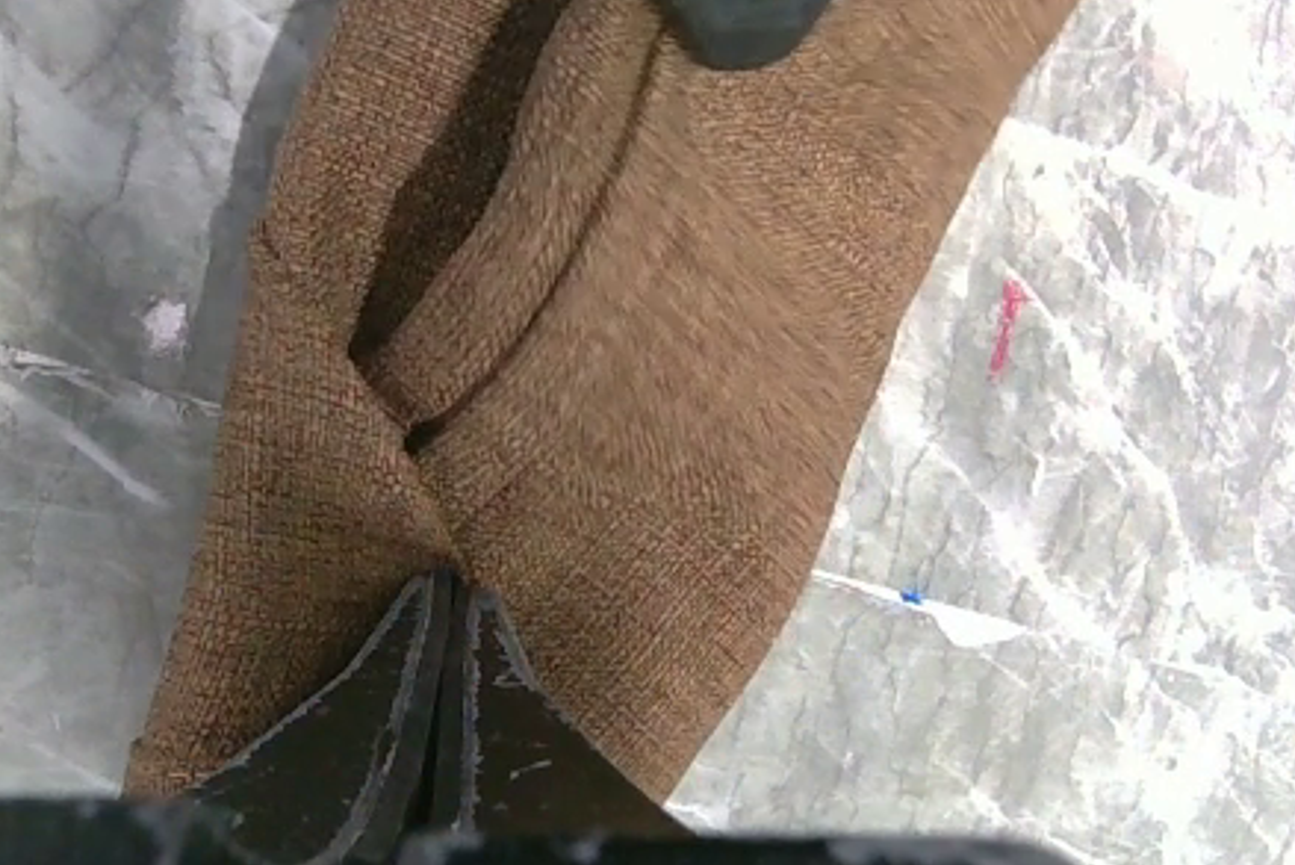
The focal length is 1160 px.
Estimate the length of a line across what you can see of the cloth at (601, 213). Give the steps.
Real size: about 8.8 cm
Opposite edges: (324, 50), (881, 377)
Size in the image = sqrt((881 - 324)^2 + (377 - 50)^2) = 646 px
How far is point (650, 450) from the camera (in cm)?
14.9
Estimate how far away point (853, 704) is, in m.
0.19
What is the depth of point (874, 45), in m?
0.15
